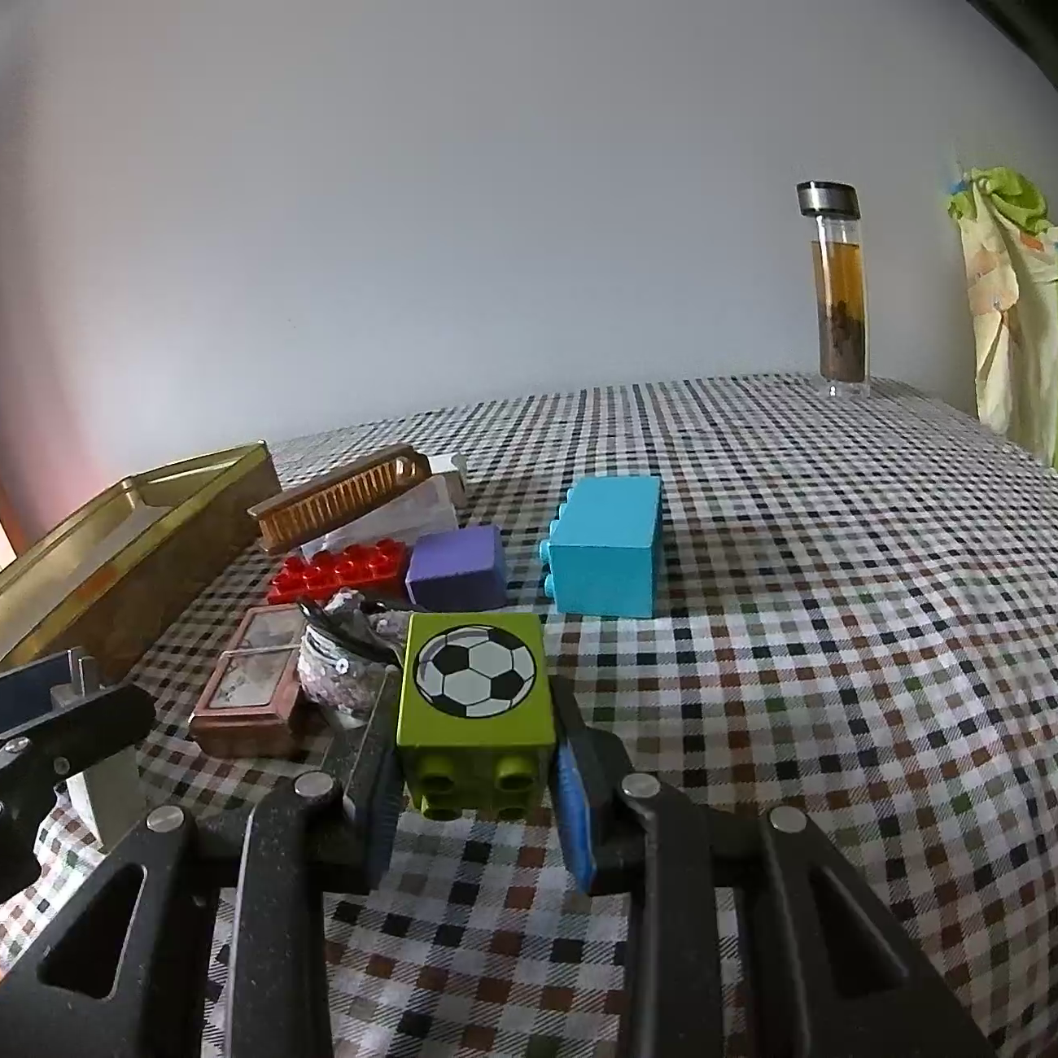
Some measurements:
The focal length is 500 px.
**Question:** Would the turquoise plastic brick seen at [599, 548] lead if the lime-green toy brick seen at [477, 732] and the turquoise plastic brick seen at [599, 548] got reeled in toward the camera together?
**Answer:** no

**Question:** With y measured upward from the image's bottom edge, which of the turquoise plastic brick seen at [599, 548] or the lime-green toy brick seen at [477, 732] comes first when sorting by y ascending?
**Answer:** the lime-green toy brick

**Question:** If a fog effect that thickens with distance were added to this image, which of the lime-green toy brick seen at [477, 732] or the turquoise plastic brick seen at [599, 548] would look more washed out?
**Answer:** the turquoise plastic brick

